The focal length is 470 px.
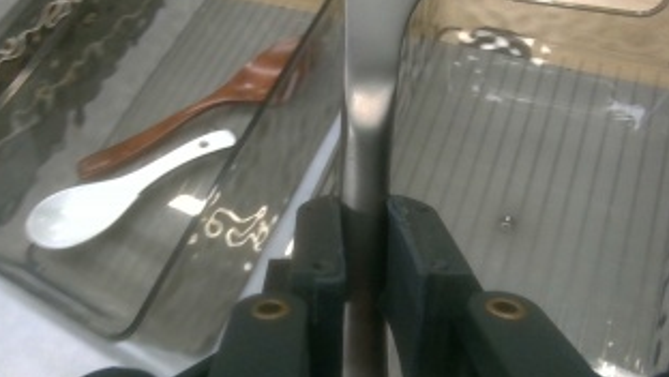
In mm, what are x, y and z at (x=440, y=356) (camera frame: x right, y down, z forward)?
(16, 26, 71)

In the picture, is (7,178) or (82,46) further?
(82,46)

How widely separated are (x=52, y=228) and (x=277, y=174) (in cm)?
14.4

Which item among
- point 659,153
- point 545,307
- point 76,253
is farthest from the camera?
point 76,253

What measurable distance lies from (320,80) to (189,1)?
0.177 meters

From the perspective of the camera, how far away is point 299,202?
0.272 meters

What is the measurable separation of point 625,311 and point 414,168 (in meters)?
0.125

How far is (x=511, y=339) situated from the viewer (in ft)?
0.199

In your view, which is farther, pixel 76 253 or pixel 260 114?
pixel 76 253

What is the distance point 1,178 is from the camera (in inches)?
11.40

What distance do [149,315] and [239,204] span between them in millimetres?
64

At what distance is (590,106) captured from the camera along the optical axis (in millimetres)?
271

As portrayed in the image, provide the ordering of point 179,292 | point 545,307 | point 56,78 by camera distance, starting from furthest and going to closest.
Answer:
1. point 56,78
2. point 545,307
3. point 179,292

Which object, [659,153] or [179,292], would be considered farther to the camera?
[659,153]

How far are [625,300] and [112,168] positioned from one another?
301 mm

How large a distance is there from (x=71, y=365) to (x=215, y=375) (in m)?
0.257

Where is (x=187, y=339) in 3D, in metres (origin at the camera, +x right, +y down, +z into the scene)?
(-0.071, 0.073, 0.220)

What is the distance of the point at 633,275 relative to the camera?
0.228 m

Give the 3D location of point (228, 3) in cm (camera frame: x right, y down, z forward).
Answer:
(-8.3, -14.4, 36.3)

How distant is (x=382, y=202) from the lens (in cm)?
9.0

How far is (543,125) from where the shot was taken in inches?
10.64

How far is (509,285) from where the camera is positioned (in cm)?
23.4

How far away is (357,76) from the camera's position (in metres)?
0.086
